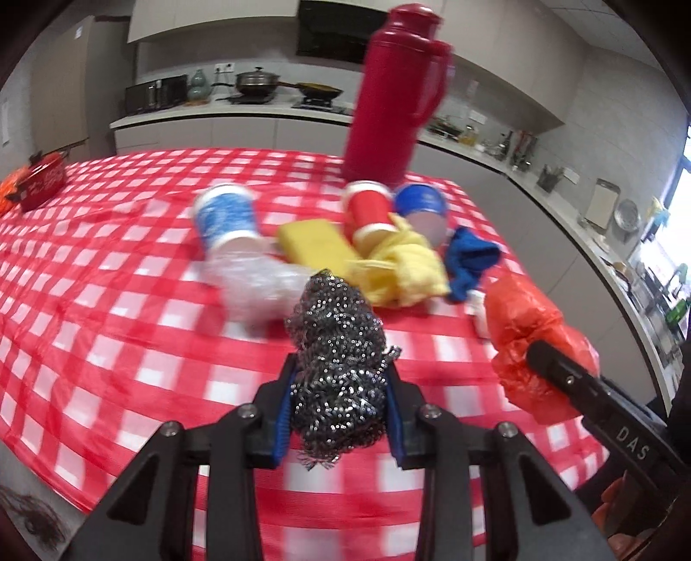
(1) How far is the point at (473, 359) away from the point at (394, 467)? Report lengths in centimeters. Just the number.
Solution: 13.6
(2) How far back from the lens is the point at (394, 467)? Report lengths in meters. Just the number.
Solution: 0.153
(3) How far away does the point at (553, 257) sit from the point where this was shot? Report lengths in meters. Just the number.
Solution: 1.150
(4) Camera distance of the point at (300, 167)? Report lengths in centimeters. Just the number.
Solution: 47.0
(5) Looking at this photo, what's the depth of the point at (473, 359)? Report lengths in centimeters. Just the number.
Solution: 23.1
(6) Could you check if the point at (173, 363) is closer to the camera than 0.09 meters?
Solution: nope
